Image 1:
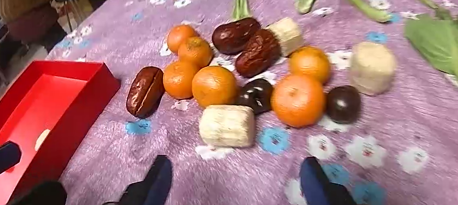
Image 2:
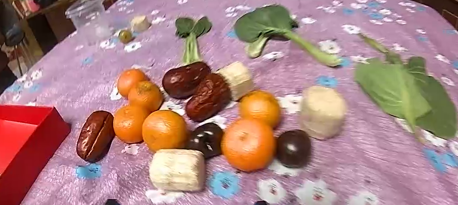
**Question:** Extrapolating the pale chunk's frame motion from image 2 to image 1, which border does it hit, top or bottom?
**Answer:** Top.

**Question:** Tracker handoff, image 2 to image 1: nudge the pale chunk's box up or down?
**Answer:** Up.

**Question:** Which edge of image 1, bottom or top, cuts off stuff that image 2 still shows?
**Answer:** Top.

